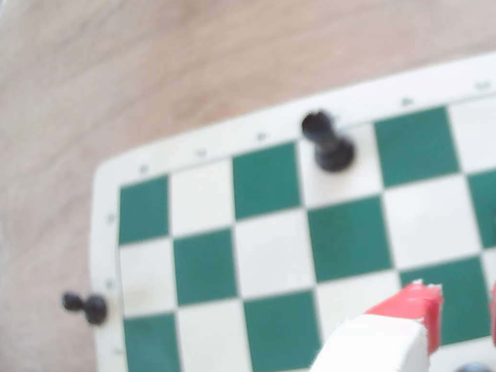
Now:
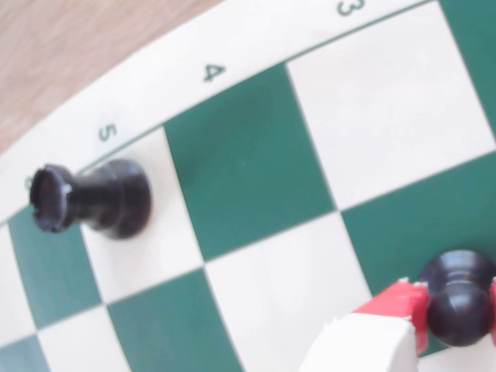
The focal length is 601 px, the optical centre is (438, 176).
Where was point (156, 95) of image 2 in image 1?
[370, 107]
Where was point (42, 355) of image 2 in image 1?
[230, 240]
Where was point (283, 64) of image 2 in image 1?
[446, 105]
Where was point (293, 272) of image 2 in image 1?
[434, 200]
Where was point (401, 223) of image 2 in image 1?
[494, 183]
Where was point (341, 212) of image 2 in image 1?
[465, 174]
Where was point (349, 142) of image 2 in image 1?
[474, 144]
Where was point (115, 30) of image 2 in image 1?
[344, 69]
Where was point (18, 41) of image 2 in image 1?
[261, 57]
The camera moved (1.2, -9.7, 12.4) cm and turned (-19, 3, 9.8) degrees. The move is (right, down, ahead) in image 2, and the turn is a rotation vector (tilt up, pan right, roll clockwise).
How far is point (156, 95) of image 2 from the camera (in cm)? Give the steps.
Same point in image 1: (370, 107)
Lens distortion: too large to triangulate
Depth ~ 13.7 cm
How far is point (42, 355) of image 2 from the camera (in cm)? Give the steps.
Same point in image 1: (230, 240)
Lens distortion: too large to triangulate
Depth ~ 13.8 cm
